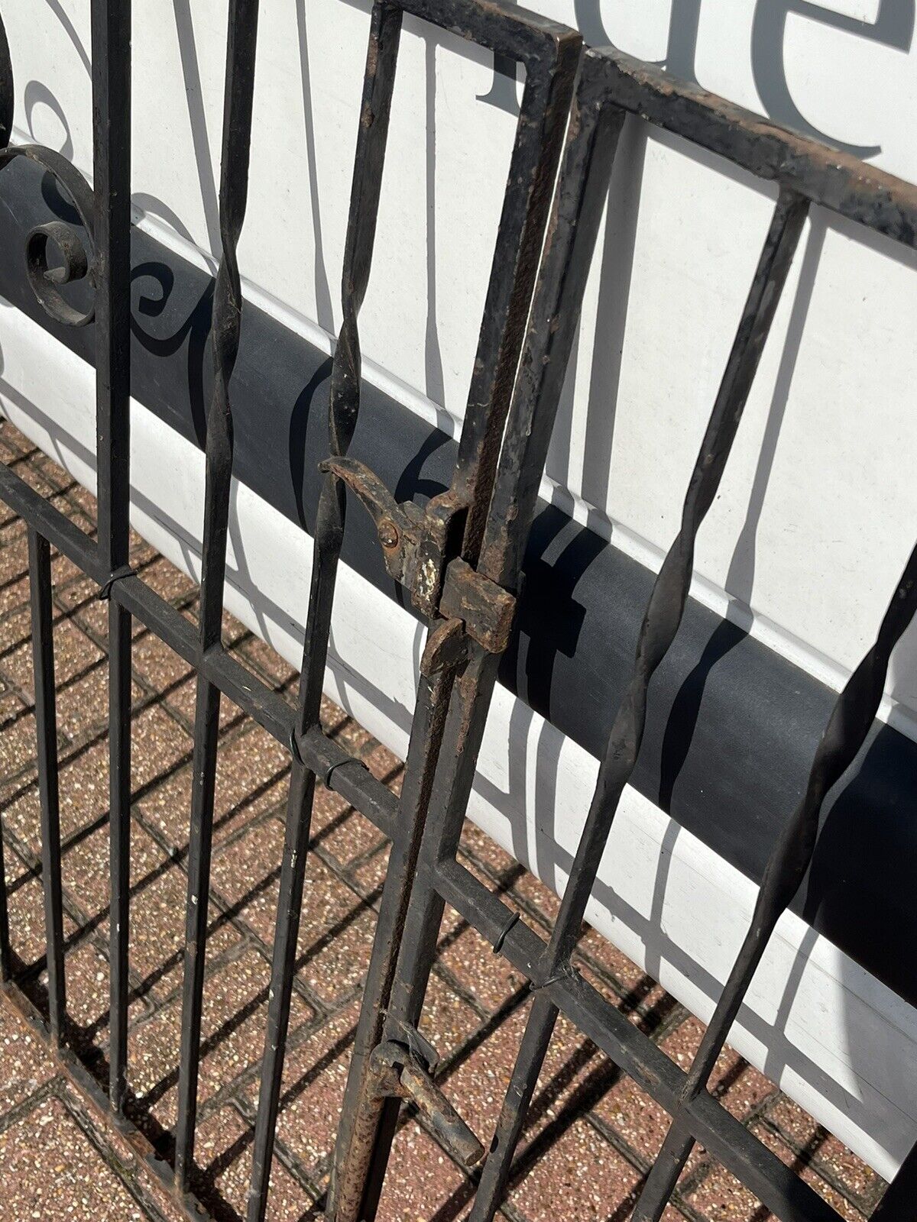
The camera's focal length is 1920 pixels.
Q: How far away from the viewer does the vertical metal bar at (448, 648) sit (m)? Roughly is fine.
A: 1.11 metres
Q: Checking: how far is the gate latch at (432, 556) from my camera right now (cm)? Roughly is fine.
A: 110 centimetres
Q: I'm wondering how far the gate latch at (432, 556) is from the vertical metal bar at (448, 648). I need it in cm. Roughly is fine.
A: 5 centimetres
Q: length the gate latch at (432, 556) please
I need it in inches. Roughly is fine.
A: 6 inches
